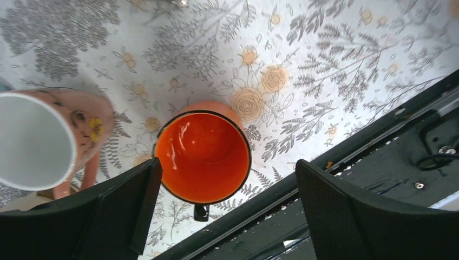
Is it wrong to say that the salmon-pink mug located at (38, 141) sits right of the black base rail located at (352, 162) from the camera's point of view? Yes
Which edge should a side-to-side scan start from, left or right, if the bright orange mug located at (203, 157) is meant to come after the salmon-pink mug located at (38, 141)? Left
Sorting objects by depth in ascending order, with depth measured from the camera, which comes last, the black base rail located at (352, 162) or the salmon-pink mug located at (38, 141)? The black base rail
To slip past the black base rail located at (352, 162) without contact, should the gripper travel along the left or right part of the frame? Left
